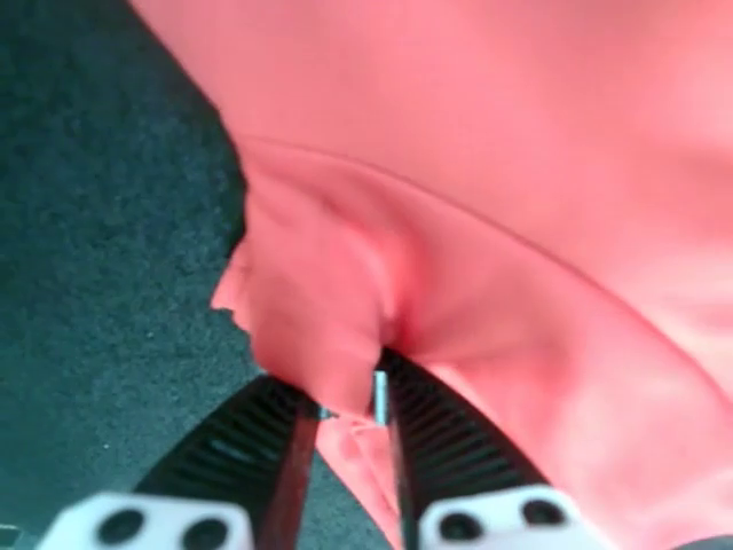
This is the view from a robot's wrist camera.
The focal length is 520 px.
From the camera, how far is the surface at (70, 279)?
Close to 4.7 in.
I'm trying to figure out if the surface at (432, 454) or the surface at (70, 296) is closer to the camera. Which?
That would be the surface at (432, 454).
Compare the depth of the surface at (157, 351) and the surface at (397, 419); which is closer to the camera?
The surface at (397, 419) sits closer.
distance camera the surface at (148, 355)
I'd estimate 5.1 in.
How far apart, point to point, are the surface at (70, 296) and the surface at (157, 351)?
The distance is about 0.9 in.
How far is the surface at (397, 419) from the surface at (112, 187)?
Just about 2.9 in.
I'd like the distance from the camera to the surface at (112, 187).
Maybe 4.1 in.
